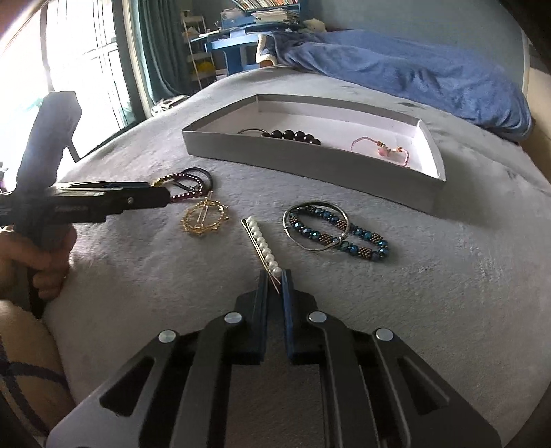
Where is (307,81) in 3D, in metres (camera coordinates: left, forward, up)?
(-0.115, 0.624, 0.502)

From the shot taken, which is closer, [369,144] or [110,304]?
[110,304]

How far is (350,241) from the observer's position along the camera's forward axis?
5.61 inches

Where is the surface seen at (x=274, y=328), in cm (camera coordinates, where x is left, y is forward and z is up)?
(0.0, 10.3, -5.5)

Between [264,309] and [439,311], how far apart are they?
4.32 inches

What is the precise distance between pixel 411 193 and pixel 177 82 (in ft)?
7.146

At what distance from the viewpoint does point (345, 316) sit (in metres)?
0.104

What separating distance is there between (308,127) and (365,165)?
165mm

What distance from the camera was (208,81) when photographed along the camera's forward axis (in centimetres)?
176.1

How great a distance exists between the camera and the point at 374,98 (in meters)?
0.463

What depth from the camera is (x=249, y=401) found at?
74 mm

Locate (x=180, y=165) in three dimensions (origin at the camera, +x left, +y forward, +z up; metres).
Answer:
(0.119, 0.241, 0.074)

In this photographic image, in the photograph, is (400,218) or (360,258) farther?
(400,218)

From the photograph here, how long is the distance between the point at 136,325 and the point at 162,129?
1.247ft

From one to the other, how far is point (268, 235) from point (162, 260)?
81 mm

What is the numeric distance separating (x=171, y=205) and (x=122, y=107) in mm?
2135

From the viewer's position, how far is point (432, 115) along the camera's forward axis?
0.417 metres

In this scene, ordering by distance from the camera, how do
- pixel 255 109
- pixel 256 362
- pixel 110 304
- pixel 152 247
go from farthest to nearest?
pixel 255 109, pixel 152 247, pixel 110 304, pixel 256 362

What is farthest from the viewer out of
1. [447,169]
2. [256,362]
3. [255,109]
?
[255,109]

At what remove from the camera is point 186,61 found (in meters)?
1.487

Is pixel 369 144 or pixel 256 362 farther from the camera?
pixel 369 144

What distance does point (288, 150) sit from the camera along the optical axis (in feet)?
0.600

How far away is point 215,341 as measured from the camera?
62 mm
